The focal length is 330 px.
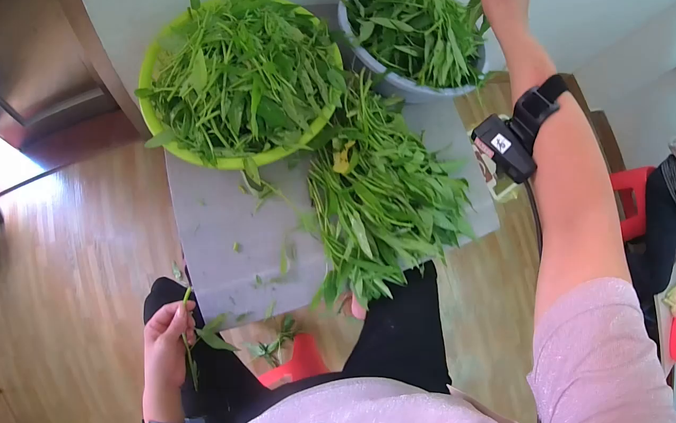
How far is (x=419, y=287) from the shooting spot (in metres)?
0.541

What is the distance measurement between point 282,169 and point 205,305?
0.248 m

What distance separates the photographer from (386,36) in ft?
1.519

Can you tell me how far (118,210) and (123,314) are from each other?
300mm

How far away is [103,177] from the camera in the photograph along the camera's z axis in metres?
0.821

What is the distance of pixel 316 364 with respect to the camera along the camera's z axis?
0.800 m

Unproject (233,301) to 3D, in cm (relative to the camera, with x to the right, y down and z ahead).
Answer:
(-16.1, 13.6, 46.4)

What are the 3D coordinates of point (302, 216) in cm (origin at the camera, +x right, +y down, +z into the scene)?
(-5.5, 0.8, 50.6)

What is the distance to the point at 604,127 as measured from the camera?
1450 mm

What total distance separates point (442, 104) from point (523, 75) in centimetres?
37.4

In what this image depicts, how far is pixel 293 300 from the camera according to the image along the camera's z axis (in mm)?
487

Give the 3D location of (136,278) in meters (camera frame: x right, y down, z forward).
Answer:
(-0.597, 0.203, 0.811)

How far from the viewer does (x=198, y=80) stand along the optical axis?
1.112 ft

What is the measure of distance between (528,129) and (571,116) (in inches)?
1.79

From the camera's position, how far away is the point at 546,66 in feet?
0.826

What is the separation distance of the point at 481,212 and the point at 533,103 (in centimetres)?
36.9

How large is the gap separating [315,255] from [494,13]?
0.424 m

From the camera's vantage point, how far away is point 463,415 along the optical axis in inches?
7.68
